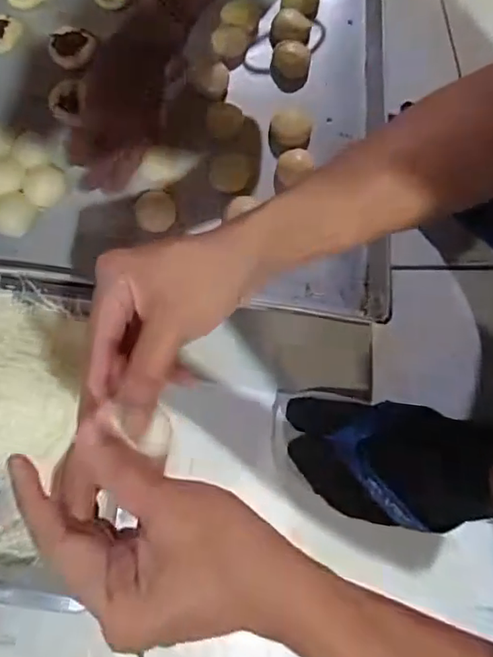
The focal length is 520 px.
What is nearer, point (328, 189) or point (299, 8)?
point (328, 189)

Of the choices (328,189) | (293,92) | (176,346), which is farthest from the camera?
(293,92)

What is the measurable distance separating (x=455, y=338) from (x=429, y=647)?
368 millimetres

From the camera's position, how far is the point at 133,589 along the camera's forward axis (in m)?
0.25

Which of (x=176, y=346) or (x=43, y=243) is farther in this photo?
(x=43, y=243)

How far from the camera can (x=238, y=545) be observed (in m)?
0.28

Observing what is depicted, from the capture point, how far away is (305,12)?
1.871ft

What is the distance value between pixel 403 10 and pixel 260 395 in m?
0.53

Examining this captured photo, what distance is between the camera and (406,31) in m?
0.65

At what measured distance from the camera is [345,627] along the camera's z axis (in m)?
0.29

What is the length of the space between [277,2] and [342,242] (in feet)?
1.30

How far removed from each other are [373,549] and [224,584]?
13.04 inches

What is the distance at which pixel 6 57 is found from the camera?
504 mm

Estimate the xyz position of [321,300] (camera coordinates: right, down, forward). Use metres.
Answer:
(0.072, -0.037, 0.547)

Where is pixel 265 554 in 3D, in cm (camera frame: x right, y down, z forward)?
(0.6, 9.9, 28.4)

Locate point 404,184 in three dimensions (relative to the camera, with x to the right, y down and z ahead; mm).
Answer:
(98, -95, 334)

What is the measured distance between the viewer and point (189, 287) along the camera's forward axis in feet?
0.98

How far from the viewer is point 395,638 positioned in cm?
30.0

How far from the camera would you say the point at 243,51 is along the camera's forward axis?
0.55 m

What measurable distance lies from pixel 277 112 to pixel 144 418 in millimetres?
408

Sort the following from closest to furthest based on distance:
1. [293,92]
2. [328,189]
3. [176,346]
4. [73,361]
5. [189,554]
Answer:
[189,554], [176,346], [328,189], [73,361], [293,92]

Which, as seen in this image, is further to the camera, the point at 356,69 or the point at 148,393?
the point at 356,69

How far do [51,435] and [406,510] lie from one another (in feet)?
1.04
